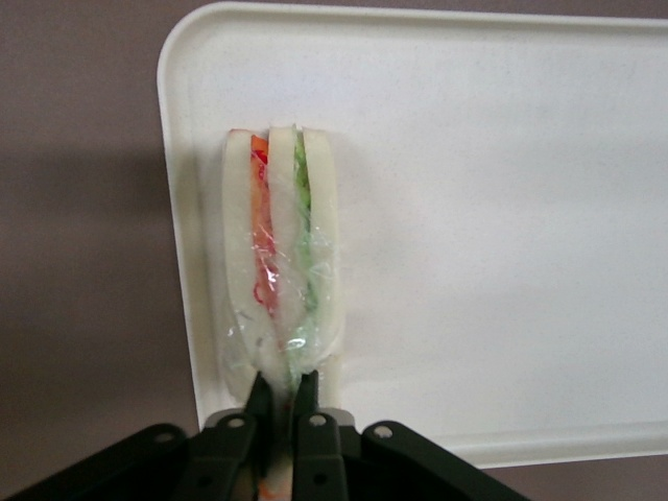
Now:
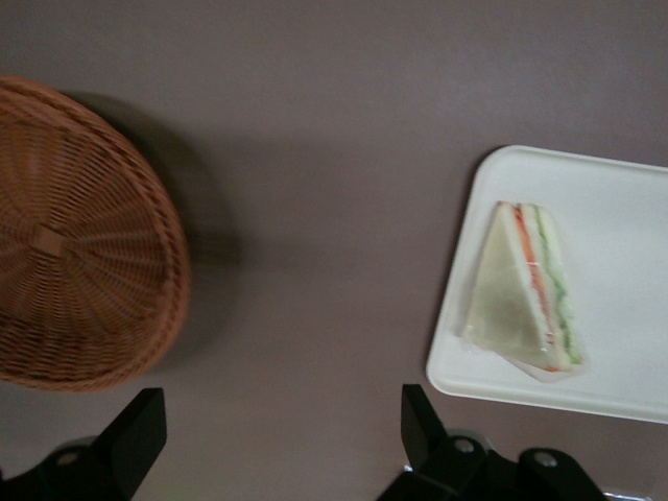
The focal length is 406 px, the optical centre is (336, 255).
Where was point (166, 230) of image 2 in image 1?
out of view
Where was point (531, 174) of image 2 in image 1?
[278, 67]
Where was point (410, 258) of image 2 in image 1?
[108, 264]
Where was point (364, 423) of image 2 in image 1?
out of view
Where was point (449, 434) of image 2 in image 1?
on the gripper
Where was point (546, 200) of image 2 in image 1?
[322, 116]
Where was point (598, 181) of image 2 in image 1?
[407, 63]
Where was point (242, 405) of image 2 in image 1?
out of view
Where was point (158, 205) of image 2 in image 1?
out of view
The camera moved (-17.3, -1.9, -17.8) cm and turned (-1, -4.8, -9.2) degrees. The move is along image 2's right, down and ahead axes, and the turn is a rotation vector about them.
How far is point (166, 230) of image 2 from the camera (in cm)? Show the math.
Match in image 1: out of view, so can't triangulate
Depth: about 33.3 cm
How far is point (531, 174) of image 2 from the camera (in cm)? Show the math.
Match in image 1: (278, 67)
Lens distortion: small
With the camera's turn undone = (278, 67) rotated by (1, 4.8, 9.2) degrees = (343, 55)
Disparity in x = 343 - 531 = -188 px
Pixels from centre = 343 - 336 = 7 px
Depth = (focal length * move right - pixels from centre * move ahead) / disparity = (406 * (-17.3) - 7 * (-17.8)) / (-188) = (-7023.8 - (-124.6)) / (-188) = -6899.2 / (-188) = 36.7 cm
